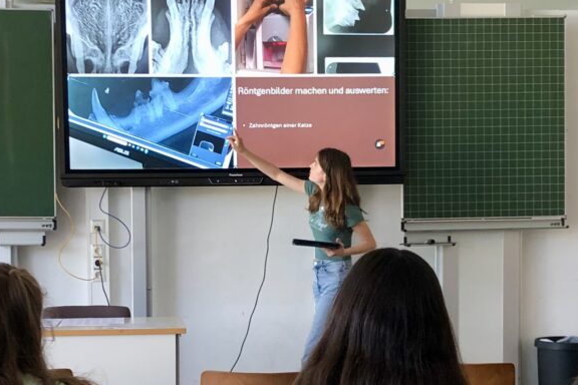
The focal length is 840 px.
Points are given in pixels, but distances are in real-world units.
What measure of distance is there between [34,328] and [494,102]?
401 cm

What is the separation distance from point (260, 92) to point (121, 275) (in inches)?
54.2

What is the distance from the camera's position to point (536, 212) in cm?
515

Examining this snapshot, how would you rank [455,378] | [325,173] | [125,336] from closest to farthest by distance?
1. [455,378]
2. [125,336]
3. [325,173]

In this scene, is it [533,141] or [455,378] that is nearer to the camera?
[455,378]

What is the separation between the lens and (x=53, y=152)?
185 inches

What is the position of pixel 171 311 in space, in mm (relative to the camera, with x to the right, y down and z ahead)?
(-719, 725, 5105)

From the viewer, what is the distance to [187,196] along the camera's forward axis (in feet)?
16.7

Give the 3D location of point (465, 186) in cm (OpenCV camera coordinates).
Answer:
(104, -3, 505)

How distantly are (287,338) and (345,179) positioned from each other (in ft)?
4.76

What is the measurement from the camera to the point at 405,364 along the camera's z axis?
1330 mm

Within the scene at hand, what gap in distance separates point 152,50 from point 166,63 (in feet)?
0.35

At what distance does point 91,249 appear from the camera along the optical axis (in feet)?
16.3

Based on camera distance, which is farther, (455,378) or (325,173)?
(325,173)

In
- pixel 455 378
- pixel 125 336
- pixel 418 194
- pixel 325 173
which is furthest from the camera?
pixel 418 194

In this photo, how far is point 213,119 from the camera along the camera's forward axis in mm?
4714

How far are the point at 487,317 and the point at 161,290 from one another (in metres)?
2.03

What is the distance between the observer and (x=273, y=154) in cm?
477

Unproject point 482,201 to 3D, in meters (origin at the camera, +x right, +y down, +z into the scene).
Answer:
(1.15, 0.05, 5.07)

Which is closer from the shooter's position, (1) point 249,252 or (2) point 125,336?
(2) point 125,336

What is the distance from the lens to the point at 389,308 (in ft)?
4.42

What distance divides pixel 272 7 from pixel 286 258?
4.97 ft

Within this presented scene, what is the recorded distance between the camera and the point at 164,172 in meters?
4.69
